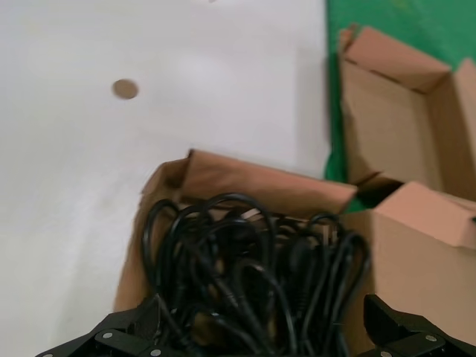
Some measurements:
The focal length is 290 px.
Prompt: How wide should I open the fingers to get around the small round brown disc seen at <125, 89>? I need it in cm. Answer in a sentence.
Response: Measured across, the small round brown disc seen at <125, 89> comes to 2.8 cm.

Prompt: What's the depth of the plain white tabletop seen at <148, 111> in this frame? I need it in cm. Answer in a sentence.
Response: From where the picture was taken, the plain white tabletop seen at <148, 111> is about 31.8 cm away.

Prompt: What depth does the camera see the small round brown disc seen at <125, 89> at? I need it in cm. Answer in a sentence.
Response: The z-distance from the camera to the small round brown disc seen at <125, 89> is 31.9 cm.

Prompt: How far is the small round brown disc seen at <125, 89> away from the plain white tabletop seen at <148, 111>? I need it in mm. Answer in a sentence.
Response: The 3D distance between the small round brown disc seen at <125, 89> and the plain white tabletop seen at <148, 111> comes to 36 mm.

